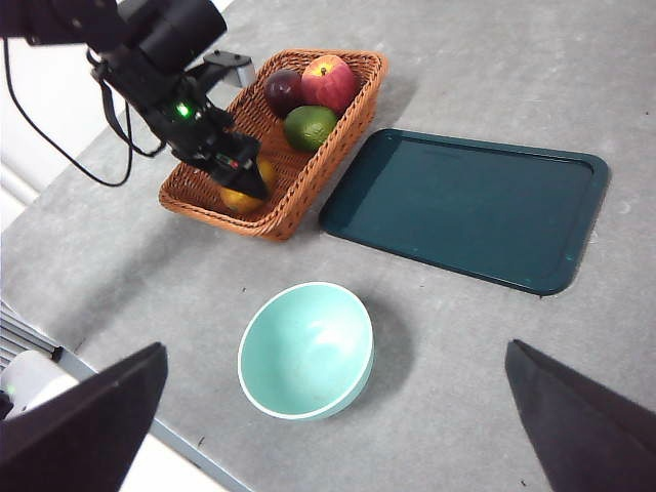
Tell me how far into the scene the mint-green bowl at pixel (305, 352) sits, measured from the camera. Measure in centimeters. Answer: roughly 43.2 cm
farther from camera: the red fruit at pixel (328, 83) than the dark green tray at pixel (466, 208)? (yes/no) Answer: yes
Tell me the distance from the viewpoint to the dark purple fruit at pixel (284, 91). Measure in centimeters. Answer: roughly 59.3 cm
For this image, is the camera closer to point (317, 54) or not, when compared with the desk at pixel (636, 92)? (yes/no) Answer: no
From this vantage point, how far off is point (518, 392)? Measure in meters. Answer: roughly 0.114 m
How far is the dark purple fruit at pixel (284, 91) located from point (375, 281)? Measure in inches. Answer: roughly 11.3 in
